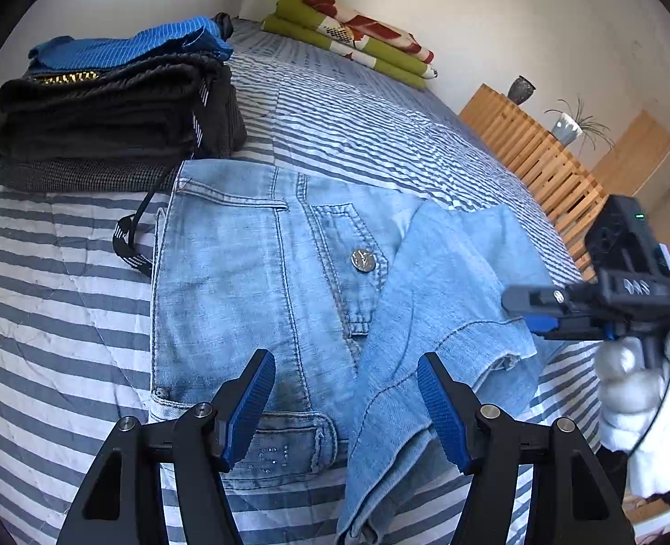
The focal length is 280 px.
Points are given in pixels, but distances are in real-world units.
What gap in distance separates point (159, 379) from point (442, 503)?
7.76 inches

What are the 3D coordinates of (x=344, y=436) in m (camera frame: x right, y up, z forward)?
(0.005, -0.092, 0.138)

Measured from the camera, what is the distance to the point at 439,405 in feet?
0.273

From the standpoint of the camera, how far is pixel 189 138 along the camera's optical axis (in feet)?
0.657

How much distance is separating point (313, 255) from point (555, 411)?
369 mm

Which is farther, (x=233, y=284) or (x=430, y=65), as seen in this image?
(x=430, y=65)

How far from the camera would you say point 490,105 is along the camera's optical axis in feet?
3.794

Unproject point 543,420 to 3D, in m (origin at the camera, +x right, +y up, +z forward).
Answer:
(0.253, -0.180, 0.234)

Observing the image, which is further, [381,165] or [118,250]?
[381,165]

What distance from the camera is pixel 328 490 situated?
0.399ft

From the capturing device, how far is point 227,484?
0.102 m

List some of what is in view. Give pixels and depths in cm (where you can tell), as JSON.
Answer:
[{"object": "striped bedspread", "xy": [64, 298]}, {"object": "slatted wooden rack", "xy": [540, 162], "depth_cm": 97.2}, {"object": "metal button", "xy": [362, 260], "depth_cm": 22.5}, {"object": "light blue jeans", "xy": [273, 289], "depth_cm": 17.9}]

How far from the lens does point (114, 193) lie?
19.4 centimetres

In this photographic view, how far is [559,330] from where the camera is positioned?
6.09 inches

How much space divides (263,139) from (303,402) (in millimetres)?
327

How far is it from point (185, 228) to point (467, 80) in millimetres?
2020

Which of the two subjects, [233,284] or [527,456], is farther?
[233,284]

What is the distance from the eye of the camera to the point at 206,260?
170 mm
